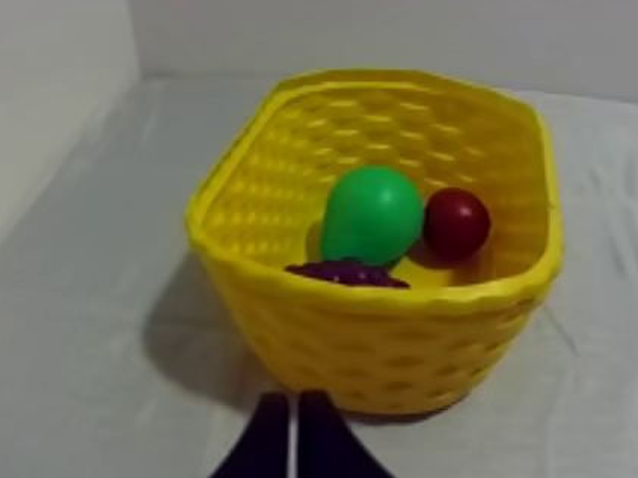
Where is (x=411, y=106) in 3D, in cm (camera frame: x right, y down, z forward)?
(6.9, -9.9, 42.5)

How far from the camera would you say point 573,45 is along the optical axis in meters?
0.59

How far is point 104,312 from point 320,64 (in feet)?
1.34

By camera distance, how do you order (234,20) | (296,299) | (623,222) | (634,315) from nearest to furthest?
1. (296,299)
2. (634,315)
3. (623,222)
4. (234,20)

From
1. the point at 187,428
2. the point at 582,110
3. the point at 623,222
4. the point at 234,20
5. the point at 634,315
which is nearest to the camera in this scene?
the point at 187,428

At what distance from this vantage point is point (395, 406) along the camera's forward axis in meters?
0.30

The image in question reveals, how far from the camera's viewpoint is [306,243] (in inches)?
16.98

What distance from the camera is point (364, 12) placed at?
2.046ft

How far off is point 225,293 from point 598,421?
8.86 inches

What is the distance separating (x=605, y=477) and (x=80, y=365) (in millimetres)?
334

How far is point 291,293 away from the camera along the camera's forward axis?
0.816 ft

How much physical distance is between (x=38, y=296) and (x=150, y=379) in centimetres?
14.1

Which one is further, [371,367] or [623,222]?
[623,222]

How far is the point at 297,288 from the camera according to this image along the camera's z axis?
9.70 inches

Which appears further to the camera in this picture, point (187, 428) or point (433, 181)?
point (433, 181)

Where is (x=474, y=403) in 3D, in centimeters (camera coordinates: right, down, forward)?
(9.2, 9.5, 32.4)

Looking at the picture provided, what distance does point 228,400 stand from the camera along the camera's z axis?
1.094ft

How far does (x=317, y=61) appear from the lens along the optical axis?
26.32 inches

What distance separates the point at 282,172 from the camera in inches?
15.96

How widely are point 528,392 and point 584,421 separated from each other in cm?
3.9

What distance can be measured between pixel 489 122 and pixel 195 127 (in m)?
0.33

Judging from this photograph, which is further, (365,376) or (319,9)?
(319,9)

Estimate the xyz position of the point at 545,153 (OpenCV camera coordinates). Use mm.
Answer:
(139, -53, 336)
